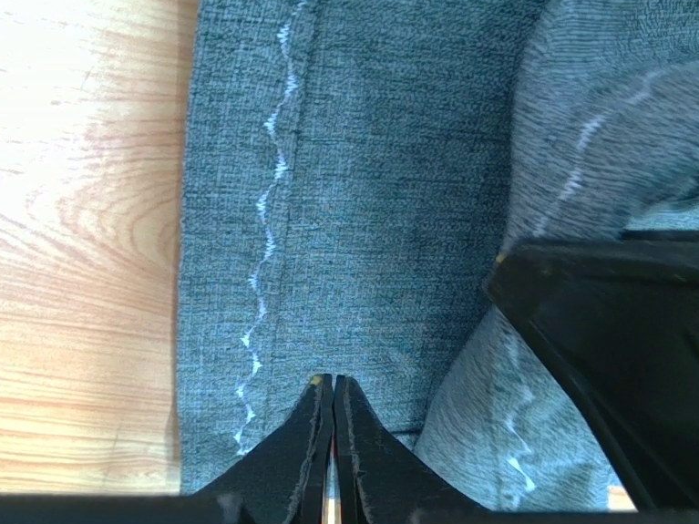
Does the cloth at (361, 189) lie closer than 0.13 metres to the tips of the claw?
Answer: yep
